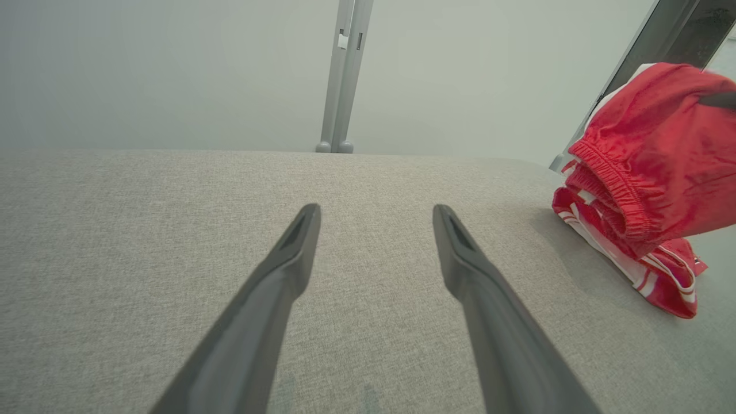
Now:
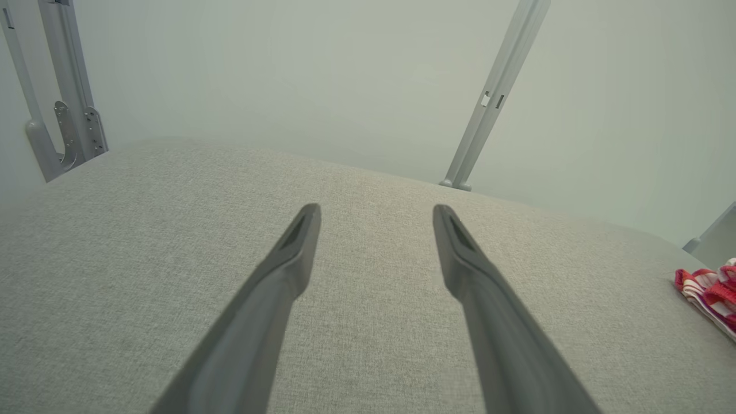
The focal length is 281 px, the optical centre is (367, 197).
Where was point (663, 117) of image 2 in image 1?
[520, 43]
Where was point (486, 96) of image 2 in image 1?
[343, 36]
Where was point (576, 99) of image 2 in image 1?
[438, 31]
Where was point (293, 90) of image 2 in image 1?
[75, 54]
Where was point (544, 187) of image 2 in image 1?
[425, 131]
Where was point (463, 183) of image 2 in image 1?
[343, 142]
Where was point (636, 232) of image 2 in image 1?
[508, 162]
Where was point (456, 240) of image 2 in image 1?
on the gripper
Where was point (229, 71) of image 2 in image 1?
out of view
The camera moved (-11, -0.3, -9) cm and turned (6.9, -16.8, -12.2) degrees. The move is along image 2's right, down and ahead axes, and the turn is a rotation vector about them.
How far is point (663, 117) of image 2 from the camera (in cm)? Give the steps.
Same point in image 1: (520, 43)
Lens distortion: too large to triangulate
Depth: about 74.0 cm
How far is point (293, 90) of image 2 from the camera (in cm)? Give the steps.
Same point in image 1: (75, 54)
Lens distortion: too large to triangulate
Depth: about 68.9 cm
